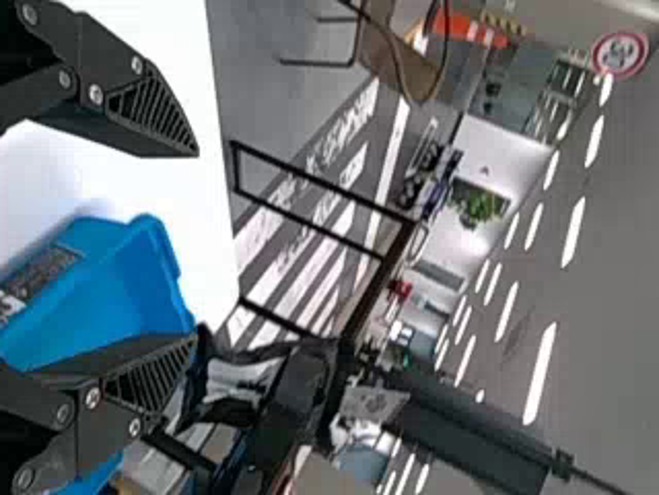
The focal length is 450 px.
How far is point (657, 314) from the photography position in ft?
10.62

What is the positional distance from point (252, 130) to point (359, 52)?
700 mm

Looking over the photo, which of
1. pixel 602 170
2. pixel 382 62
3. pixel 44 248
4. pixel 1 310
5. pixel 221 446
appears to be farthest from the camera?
pixel 602 170

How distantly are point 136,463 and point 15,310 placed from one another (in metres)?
2.23

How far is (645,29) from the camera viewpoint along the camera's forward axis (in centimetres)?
634.1

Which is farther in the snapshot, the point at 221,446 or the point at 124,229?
the point at 221,446

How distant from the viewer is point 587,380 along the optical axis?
3.88 meters

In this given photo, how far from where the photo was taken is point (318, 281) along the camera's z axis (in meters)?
5.00

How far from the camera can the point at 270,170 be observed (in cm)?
265.9

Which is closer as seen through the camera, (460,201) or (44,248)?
(44,248)

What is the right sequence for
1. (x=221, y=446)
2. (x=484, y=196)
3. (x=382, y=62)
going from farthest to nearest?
(x=484, y=196), (x=221, y=446), (x=382, y=62)

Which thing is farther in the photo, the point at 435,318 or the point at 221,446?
the point at 435,318

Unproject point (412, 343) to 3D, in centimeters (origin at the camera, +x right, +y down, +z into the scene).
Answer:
(192.7, 221.1, 1022.3)

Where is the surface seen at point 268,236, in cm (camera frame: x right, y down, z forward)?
(-41.5, -7.9, 309.3)

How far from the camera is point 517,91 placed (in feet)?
31.69

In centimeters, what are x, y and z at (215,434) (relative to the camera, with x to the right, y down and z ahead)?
(-62.9, 103.1, 248.0)

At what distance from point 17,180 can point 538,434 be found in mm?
2241

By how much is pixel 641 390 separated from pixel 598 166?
4623 mm

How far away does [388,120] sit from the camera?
484.8 centimetres

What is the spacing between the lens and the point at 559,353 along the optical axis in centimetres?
477.8

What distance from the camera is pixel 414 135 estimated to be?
6.96m

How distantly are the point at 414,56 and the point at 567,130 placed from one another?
914.6 cm

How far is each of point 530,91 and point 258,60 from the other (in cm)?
927.9
